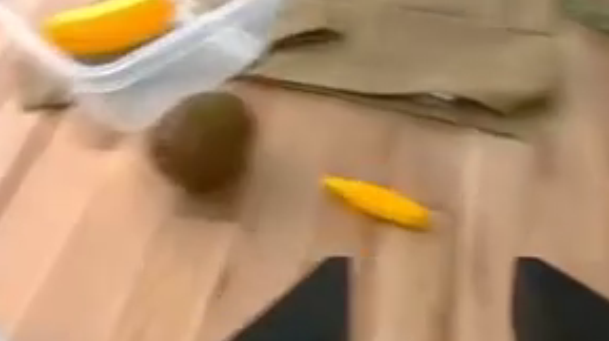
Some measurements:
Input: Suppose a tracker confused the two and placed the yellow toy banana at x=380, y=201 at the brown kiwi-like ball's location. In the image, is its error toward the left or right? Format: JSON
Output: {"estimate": "left"}
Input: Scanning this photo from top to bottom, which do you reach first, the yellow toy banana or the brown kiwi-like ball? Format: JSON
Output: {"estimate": "the brown kiwi-like ball"}
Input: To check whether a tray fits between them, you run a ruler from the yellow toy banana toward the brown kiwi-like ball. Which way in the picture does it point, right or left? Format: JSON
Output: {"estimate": "left"}
